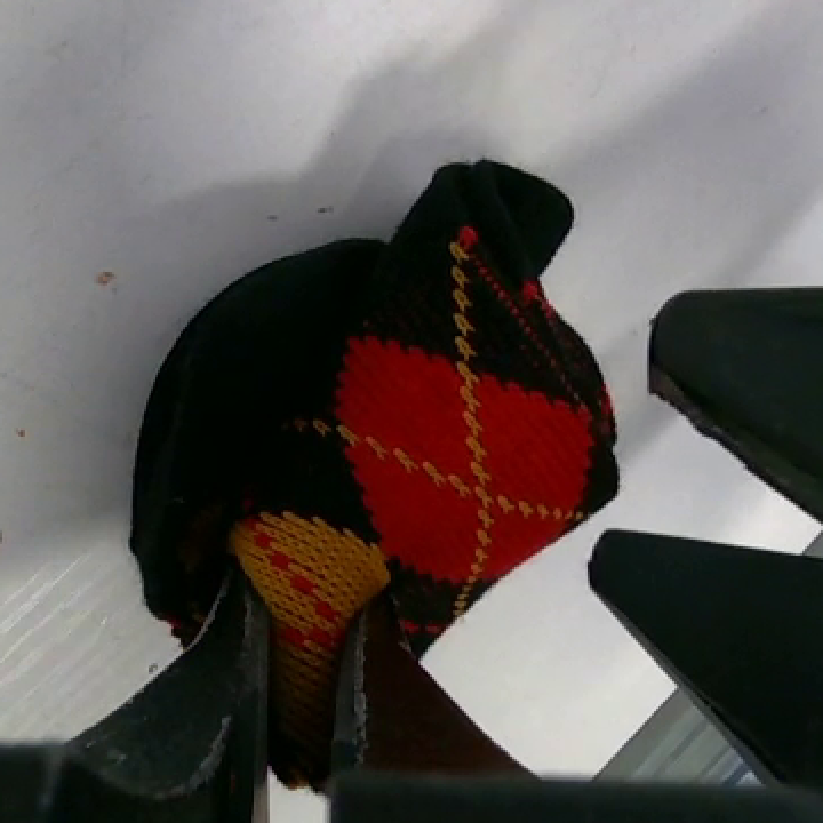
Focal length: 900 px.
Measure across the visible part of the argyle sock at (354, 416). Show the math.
Physical span: about 6.4 cm
Endpoints: (229, 288), (507, 573)
Span in pixels = sqrt((507 - 229)^2 + (573 - 288)^2) = 398 px
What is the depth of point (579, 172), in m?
0.180
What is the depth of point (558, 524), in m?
0.135
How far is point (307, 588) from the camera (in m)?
0.124
